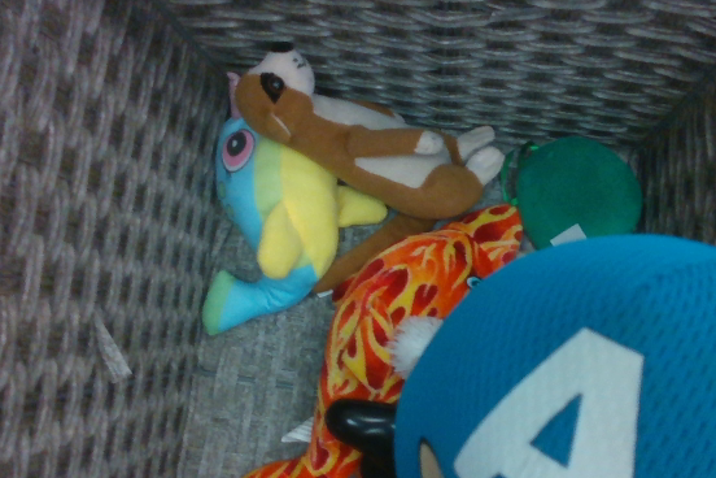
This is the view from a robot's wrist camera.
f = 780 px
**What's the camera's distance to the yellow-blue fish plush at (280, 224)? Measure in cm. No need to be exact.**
approx. 57 cm

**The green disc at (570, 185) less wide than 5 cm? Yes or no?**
no

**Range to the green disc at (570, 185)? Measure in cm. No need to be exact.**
approx. 60 cm

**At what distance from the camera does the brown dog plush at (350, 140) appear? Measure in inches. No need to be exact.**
approx. 21 in

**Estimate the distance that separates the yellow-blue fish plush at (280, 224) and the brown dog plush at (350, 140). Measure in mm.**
approx. 82 mm

